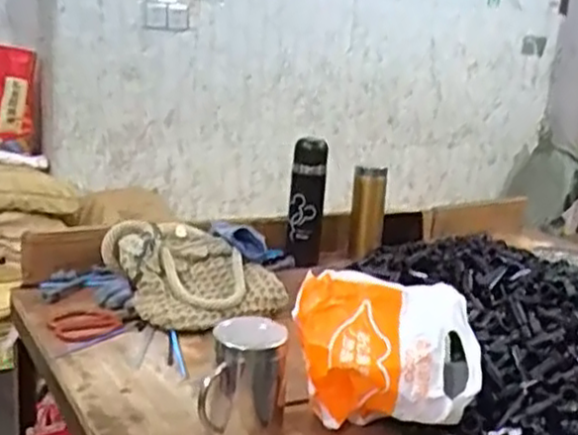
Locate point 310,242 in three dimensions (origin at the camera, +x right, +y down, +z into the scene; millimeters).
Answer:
(38, 45, 1305)

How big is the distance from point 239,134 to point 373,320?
198.8 centimetres

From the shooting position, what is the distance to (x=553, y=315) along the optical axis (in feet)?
3.224

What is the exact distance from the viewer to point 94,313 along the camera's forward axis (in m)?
1.044

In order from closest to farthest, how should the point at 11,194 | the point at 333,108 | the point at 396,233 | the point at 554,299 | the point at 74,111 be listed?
the point at 554,299 < the point at 396,233 < the point at 11,194 < the point at 74,111 < the point at 333,108

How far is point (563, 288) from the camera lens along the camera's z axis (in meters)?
1.050

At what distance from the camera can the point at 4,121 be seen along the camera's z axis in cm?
236.6

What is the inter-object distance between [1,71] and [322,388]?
1784 millimetres

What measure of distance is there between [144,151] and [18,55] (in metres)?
0.568

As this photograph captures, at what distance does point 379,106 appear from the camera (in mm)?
2918

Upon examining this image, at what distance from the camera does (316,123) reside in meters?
2.804

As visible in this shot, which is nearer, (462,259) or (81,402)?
(81,402)

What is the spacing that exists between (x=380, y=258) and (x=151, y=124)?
1.524 meters

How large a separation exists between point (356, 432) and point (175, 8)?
6.576 feet

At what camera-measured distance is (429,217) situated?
146.0cm

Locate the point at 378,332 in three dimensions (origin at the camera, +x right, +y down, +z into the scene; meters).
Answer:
(0.095, 0.122, 0.770)

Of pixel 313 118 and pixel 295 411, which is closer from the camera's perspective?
pixel 295 411

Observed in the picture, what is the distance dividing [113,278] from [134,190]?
4.969ft

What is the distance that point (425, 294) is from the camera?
0.806m

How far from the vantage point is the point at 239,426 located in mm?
768

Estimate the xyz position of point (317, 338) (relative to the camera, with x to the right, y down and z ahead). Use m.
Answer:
(0.030, 0.128, 0.770)

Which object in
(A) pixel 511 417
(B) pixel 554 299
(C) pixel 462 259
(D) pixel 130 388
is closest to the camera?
(A) pixel 511 417

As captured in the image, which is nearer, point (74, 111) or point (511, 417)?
point (511, 417)
